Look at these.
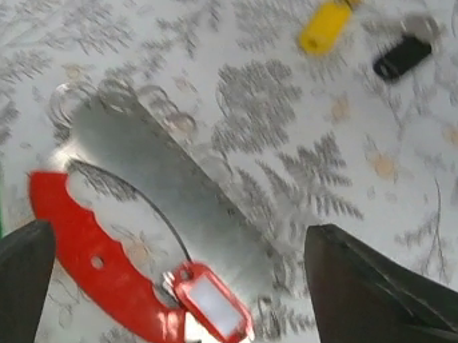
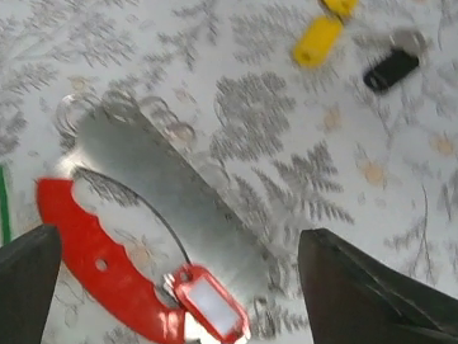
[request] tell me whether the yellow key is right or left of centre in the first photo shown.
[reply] Right
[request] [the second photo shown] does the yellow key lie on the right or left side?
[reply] Right
